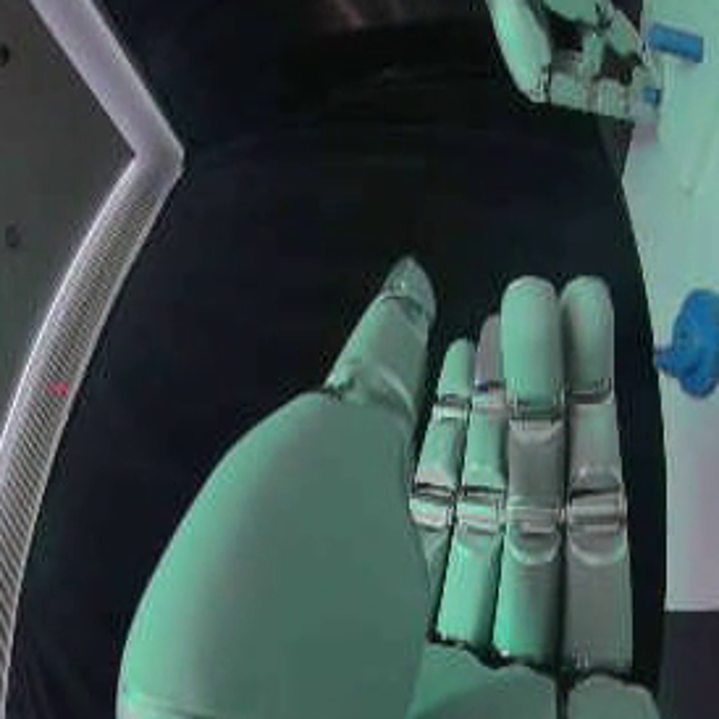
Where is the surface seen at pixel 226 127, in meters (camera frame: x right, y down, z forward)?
(-0.512, -0.741, 1.241)

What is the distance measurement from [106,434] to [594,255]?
49.05 inches

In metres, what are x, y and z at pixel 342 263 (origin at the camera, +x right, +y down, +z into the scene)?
(-0.037, -0.167, 0.756)

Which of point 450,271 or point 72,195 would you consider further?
point 72,195

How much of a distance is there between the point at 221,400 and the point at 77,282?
732mm

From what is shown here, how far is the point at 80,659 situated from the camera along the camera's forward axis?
56.0 cm

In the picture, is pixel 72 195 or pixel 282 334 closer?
pixel 282 334

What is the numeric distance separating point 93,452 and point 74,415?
190mm

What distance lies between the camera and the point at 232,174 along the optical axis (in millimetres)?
1085

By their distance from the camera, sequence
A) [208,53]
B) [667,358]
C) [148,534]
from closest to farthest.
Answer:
[667,358], [148,534], [208,53]

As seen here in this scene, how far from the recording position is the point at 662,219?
23.0 cm

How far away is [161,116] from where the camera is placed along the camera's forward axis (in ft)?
3.964

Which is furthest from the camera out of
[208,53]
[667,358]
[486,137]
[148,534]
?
[208,53]

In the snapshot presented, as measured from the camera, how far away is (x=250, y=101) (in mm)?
1166

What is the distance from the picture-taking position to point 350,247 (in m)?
0.769

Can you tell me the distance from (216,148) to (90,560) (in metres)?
1.187

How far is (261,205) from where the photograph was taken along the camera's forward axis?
3.111 ft

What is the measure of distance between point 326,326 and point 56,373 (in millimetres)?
904

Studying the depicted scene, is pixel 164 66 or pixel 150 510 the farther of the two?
pixel 164 66

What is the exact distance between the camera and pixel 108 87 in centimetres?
103.5

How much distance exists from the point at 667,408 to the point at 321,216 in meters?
0.776

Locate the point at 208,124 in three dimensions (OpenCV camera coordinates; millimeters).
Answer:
(-591, -763, 1241)

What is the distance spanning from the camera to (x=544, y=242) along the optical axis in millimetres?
647
